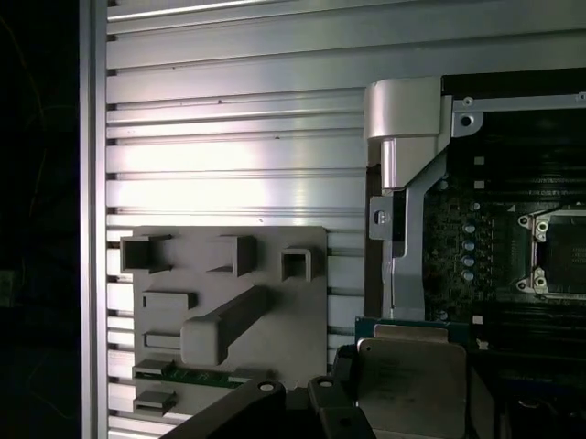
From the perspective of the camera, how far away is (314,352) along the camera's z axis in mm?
364

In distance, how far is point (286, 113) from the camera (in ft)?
1.219

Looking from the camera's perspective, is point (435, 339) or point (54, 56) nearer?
point (435, 339)

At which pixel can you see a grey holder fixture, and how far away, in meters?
[232, 304], 0.294 meters

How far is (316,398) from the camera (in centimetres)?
9.0

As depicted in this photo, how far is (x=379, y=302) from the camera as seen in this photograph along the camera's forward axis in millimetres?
336

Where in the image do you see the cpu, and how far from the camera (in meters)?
(413, 385), 0.121 meters

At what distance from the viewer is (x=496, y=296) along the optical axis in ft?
1.035

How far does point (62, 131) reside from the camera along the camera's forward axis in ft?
4.468

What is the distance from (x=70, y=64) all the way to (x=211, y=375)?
56.93 inches

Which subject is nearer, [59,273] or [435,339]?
[435,339]

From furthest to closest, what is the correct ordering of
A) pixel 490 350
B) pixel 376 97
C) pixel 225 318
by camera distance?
pixel 490 350, pixel 225 318, pixel 376 97

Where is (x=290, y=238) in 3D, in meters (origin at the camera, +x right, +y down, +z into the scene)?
(-0.001, 0.012, 0.367)

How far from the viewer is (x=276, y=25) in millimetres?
373

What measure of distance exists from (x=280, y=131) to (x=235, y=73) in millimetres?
81

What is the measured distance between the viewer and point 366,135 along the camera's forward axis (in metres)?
0.198

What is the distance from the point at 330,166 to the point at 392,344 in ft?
0.849

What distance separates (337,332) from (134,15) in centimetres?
41.7

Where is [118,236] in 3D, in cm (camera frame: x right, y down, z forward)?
(-19.9, 1.1, 41.6)
